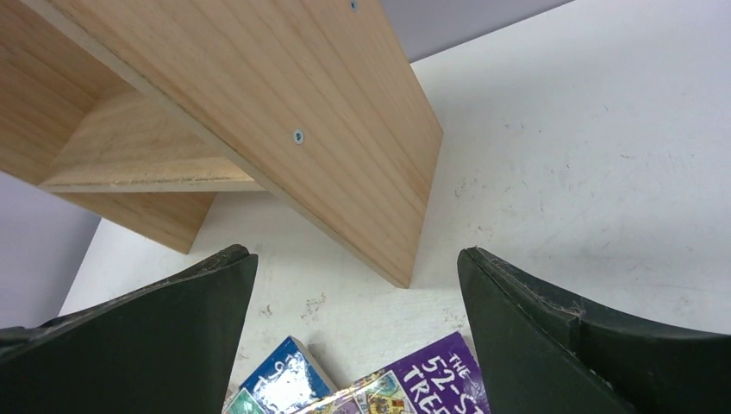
Question: Would 'it's to the left of the purple book at x=430, y=383' be a correct hint for locating the blue book at x=288, y=383 in this photo?
Answer: yes

Question: In a horizontally flipped copy of this photo, which side would the blue book at x=288, y=383 be on compared with the purple book at x=430, y=383, left or right?
Answer: right

